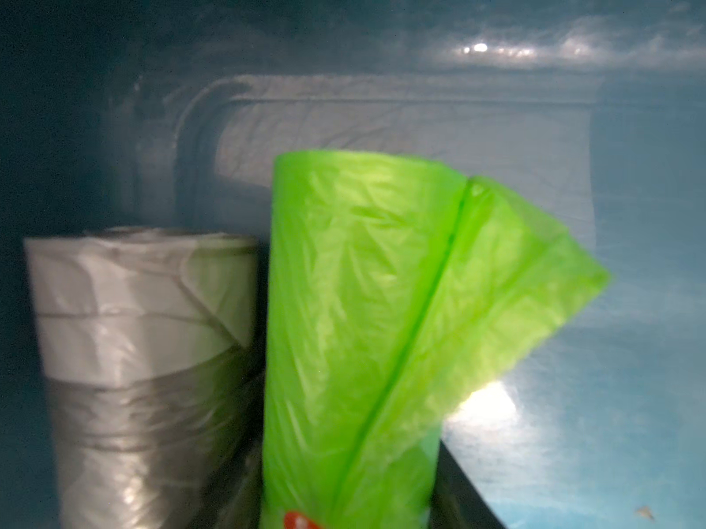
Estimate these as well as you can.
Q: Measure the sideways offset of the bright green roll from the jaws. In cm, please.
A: 0.6 cm right
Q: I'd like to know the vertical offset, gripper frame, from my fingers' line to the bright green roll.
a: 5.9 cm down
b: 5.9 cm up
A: b
